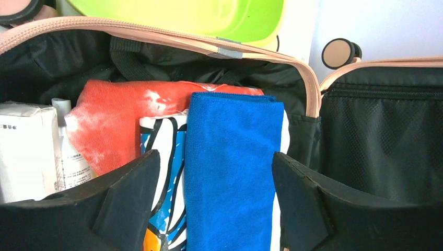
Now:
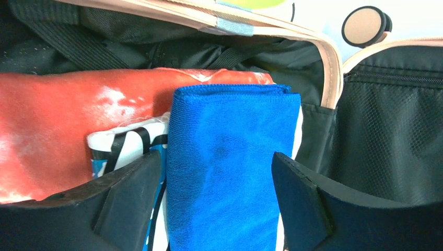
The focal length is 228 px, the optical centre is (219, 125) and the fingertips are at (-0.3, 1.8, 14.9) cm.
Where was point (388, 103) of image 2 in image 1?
[359, 112]
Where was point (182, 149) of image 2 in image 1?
[195, 135]
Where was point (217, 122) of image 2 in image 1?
[220, 117]
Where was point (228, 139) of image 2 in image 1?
[228, 131]
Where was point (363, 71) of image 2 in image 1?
[339, 87]
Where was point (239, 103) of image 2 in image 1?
[235, 105]
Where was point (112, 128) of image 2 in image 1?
[152, 116]
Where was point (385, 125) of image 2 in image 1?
[359, 130]
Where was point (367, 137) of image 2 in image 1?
[346, 141]
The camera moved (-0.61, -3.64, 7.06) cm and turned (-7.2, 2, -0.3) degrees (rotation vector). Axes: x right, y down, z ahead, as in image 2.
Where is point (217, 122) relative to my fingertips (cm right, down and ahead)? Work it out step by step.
Match in image 1: (220, 117)
Lens distortion: small
With the camera's turn undone = (220, 117) rotated by (7.2, -2, 0.3) degrees = (212, 88)
Parallax in y = 88 − 122 = -34 px
Pixels from centre = 88 − 125 = -37 px
Depth = (focal length × move down − pixels from centre × move ahead) ÷ parallax = (228 × (-3.64) − (-37) × 7.06) ÷ (-34) = (-829.92 − (-261.22)) ÷ (-34) = -568.7 ÷ (-34) = 16.7 cm
Right of the camera = (x − centre x) × depth ÷ focal length = (217 − 219) × 16.7 ÷ 228 = -0.1 cm
Down from the camera = (y − centre y) × depth ÷ focal length = (122 − 125) × 16.7 ÷ 228 = -0.2 cm
Offset = (right, down, depth) − fingertips = (-0.1, -0.2, 16.7) − (-0.3, 1.8, 14.9) = (0.2, -2.0, 1.8) cm
Is that point where the fingertips would close? no
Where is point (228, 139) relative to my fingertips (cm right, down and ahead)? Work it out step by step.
Match in image 1: (228, 131)
Lens distortion: small
With the camera's turn undone = (228, 131) rotated by (7.2, -2, 0.3) degrees = (220, 102)
Parallax in y = 102 − 139 = -37 px
Pixels from centre = 102 − 125 = -23 px
Depth = (focal length × move down − pixels from centre × move ahead) ÷ parallax = (228 × (-3.64) − (-23) × 7.06) ÷ (-37) = (-829.92 − (-162.38)) ÷ (-37) = -667.54 ÷ (-37) = 18.0 cm
Right of the camera = (x − centre x) × depth ÷ focal length = (228 − 219) × 18.0 ÷ 228 = 0.7 cm
Down from the camera = (y − centre y) × depth ÷ focal length = (139 − 125) × 18.0 ÷ 228 = 1.1 cm
Offset = (right, down, depth) − fingertips = (0.7, 1.1, 18.0) − (-0.3, 1.8, 14.9) = (1.0, -0.7, 3.1) cm
Is that point where the fingertips would close? no
